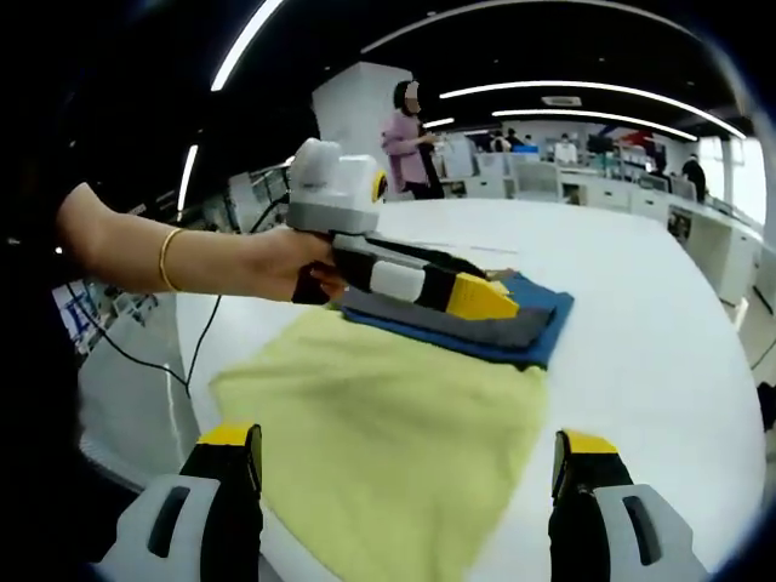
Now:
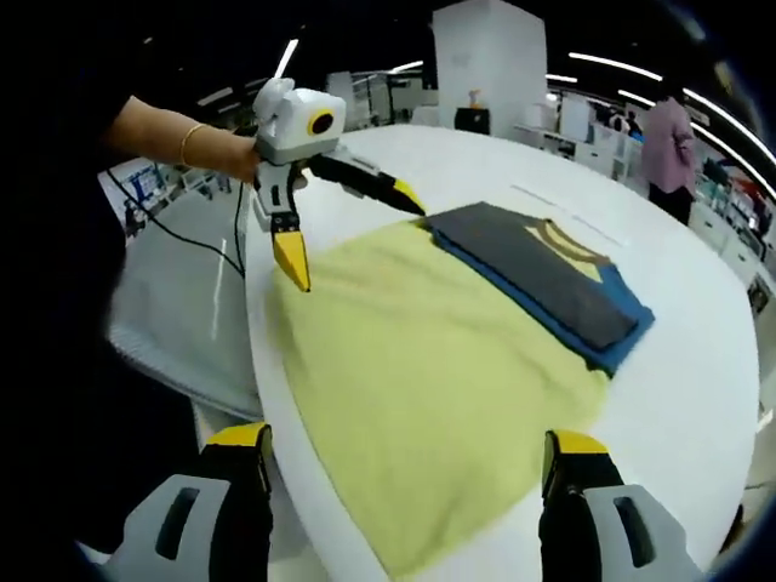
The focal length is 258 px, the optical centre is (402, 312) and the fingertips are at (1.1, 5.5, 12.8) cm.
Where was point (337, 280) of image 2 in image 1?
[270, 377]
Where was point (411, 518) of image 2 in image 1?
[400, 564]
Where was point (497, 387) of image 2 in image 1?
[435, 422]
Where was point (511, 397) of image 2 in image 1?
[451, 426]
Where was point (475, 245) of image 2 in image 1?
[380, 308]
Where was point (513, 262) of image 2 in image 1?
[418, 310]
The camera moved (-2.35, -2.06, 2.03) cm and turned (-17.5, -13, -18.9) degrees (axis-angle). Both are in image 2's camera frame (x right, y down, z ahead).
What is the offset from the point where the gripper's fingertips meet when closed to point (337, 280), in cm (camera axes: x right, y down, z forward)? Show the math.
Match in image 1: (270, 377)
Lens distortion: too large to triangulate
Depth by eye ~ 30.4 cm
Right of the camera = (x - centre x) * depth / focal length = (337 - 402) * 30.4 / 258 = -7.7 cm
Down from the camera = (y - centre y) * depth / focal length = (280 - 312) * 30.4 / 258 = -3.8 cm
Offset = (right, down, depth) - fingertips = (-7.7, -3.8, 30.4) - (1.1, 5.5, 12.8) = (-8.8, -9.3, 17.6) cm
Between the fingers? no
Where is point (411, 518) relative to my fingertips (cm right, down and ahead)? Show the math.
Match in image 1: (400, 564)
Lens distortion: too large to triangulate
Depth by eye ~ 13.2 cm
Right of the camera ~ 0.6 cm
Down from the camera ~ 13.8 cm
Offset = (right, down, depth) - fingertips = (0.6, 13.8, 13.2) - (1.1, 5.5, 12.8) = (-0.5, 8.3, 0.4) cm
Between the fingers? no
